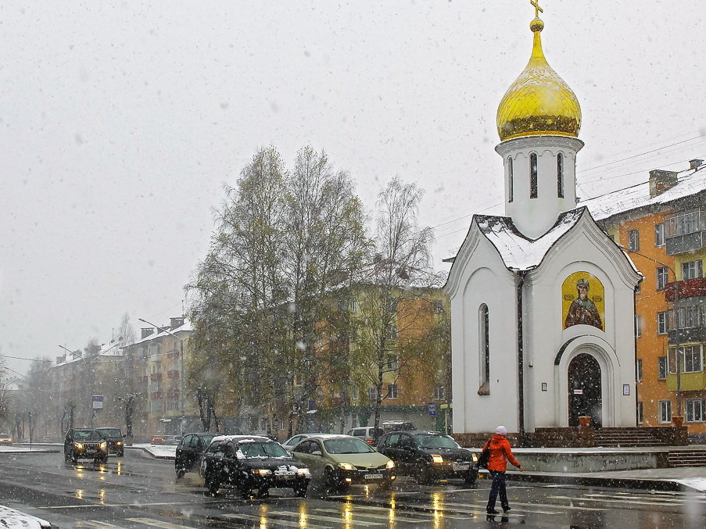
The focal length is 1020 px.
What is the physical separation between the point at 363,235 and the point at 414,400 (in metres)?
29.8

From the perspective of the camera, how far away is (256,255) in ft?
142

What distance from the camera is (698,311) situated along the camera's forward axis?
5407 cm

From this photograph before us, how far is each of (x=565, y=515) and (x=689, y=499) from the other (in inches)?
181

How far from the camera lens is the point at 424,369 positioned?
168 ft

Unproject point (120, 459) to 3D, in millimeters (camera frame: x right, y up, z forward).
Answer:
(-10346, -8711, 45193)

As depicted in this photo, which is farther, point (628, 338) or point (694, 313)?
point (694, 313)

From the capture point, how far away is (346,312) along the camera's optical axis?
44404 mm

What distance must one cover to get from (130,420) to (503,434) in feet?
186

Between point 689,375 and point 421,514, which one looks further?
point 689,375

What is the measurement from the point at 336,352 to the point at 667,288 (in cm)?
2082

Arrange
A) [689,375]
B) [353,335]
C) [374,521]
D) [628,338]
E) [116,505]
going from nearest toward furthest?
1. [374,521]
2. [116,505]
3. [628,338]
4. [353,335]
5. [689,375]

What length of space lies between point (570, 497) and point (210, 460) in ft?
25.9

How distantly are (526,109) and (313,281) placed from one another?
473 inches

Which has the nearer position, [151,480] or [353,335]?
[151,480]

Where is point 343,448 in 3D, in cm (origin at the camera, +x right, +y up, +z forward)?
(-23, -440, 2439)

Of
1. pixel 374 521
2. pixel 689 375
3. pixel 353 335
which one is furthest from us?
pixel 689 375

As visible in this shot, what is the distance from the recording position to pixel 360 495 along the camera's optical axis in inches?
870

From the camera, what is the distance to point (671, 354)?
56.1m

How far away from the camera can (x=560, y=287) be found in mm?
36339

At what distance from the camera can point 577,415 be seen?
36.5 meters

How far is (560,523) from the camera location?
1528cm

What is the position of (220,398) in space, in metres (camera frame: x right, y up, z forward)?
(-6.58, -6.66, 50.37)
